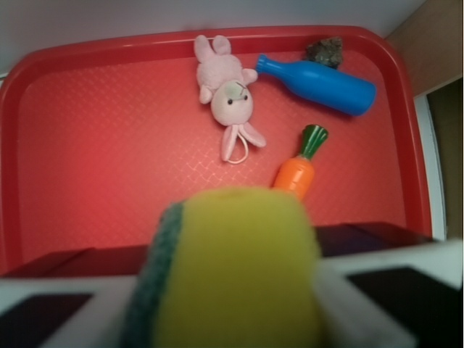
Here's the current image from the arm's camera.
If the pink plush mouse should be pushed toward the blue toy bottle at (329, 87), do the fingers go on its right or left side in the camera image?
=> left
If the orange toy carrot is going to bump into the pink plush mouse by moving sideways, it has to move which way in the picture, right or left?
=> left
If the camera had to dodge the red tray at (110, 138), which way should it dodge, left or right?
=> right
